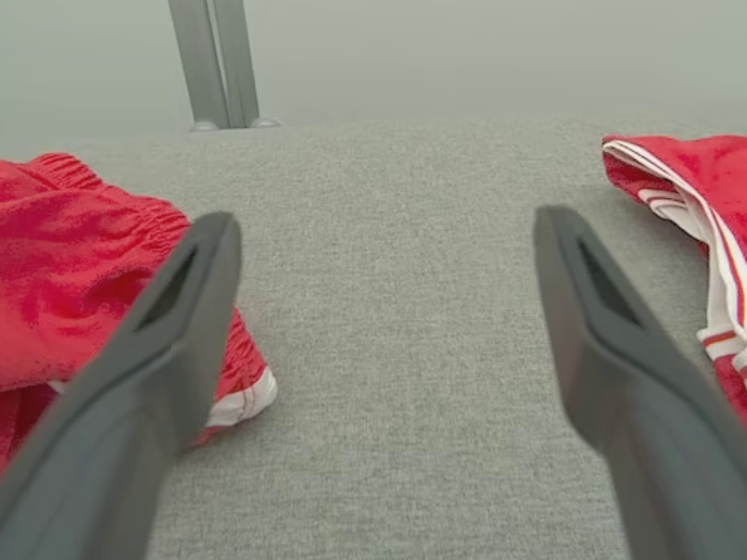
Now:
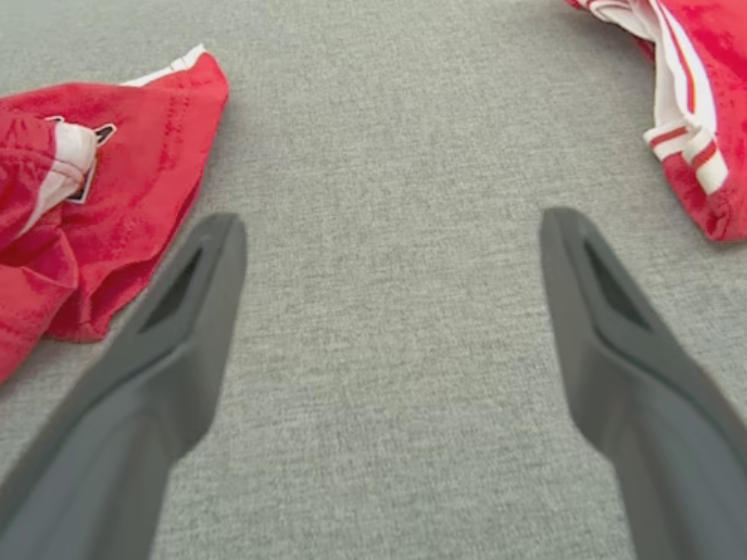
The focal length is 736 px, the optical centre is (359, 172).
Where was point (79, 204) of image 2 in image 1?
hidden
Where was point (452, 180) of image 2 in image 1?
[522, 361]
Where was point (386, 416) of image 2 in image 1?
out of view
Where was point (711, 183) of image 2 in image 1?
out of view
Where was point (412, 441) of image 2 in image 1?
out of view
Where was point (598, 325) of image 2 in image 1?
on the gripper
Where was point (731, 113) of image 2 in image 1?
out of view
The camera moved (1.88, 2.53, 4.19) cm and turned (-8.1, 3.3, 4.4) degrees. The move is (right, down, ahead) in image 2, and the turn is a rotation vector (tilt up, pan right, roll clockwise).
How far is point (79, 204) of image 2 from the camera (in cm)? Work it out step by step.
Same point in image 1: hidden, so can't triangulate
Estimated depth ≈ 23.3 cm
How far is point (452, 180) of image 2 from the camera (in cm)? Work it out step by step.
Same point in image 1: (522, 361)
Lens distortion: small
Corrected for the turn = (522, 361) rotated by (8.1, -3.3, -4.4) degrees = (484, 241)
Disparity in y = 241 − 180 = 61 px
Pixels from centre = 241 − 172 = 69 px
Depth = (focal length × move down − pixels from centre × move ahead) / disparity = (736 × 2.53 − 69 × 4.19) / 61 = (1862.08 − 289.11) / 61 = 1572.97 / 61 = 25.8 cm
